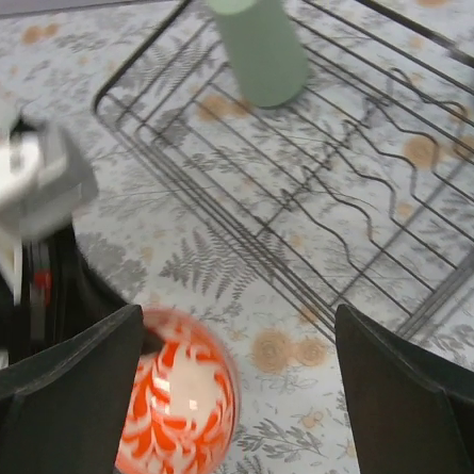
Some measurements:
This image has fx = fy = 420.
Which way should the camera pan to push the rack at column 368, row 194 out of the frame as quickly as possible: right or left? left
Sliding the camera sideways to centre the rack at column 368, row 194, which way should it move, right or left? right
